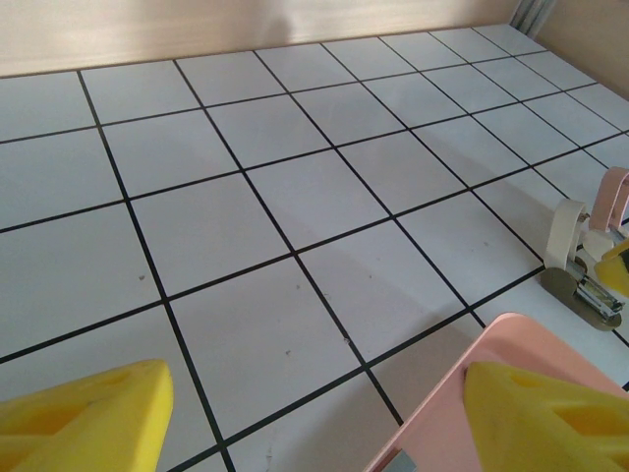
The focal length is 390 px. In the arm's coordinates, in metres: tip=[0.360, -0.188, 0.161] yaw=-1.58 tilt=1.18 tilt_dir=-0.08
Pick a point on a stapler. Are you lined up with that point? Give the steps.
Stapler: at (580, 285)
Going straight down, the gripper lands: below the picture
Offset right in the picture ≈ 0.232 m
Offset up in the picture ≈ 0.136 m
Picture right, in the arm's axes = (cos(yaw), sin(yaw)) = (cos(-1.58), sin(-1.58)) = (-0.009, -1.000)
Picture up, in the arm's axes = (-sin(yaw), cos(yaw)) = (1.000, -0.009)
Move = offset right × picture right + offset up × picture up = 0.232 × (-0.009, -1.000) + 0.136 × (1.000, -0.009) = (0.134, -0.233) m
Goal = tip + move = (0.360, -0.188) + (0.134, -0.233) = (0.494, -0.421) m
Distance to move = √(0.134² + (-0.233)²) = 0.269 m
Lined up (within 0.02 m)? 0.269 ≥ 0.02, so no
